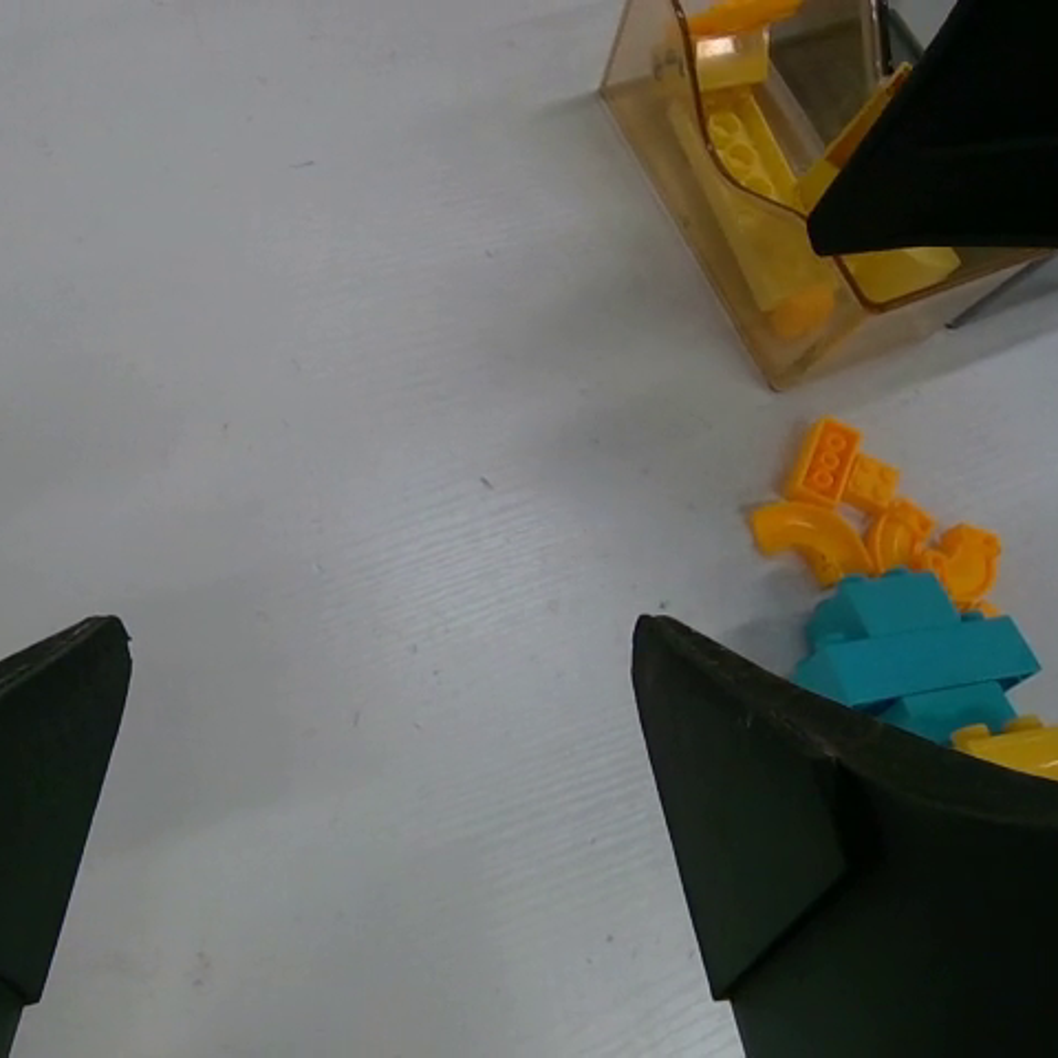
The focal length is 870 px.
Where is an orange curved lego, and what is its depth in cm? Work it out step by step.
Position in the image: (902, 527)
Edges: (876, 519), (916, 559)
Span in pixels = √((916 - 876)² + (559 - 519)²) = 57 px
Real span ≈ 1.9 cm
Depth = focal length · real span / span in pixels = 870 · 1.9 / 57 = 29.0 cm
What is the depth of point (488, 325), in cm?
32.1
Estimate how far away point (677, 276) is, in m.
0.334
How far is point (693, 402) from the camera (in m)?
0.318
